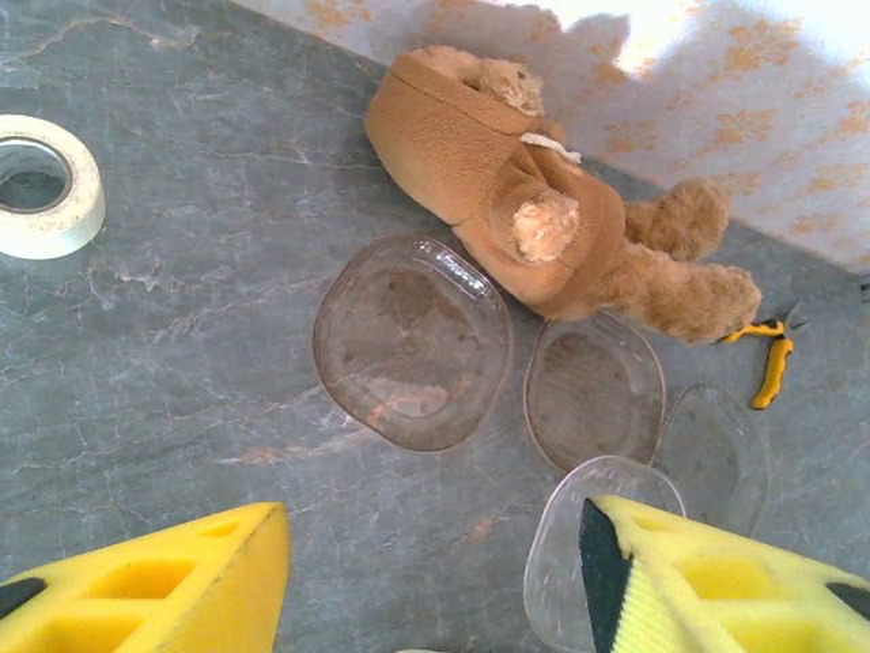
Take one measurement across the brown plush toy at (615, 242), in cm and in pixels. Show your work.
True span ≈ 30.4 cm
Opposite edges: (375, 94), (747, 323)
Span in the image = √((747 − 375)² + (323 − 94)²) = 437 px
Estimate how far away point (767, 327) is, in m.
0.565
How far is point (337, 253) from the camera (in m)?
0.377
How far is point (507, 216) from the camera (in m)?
0.319
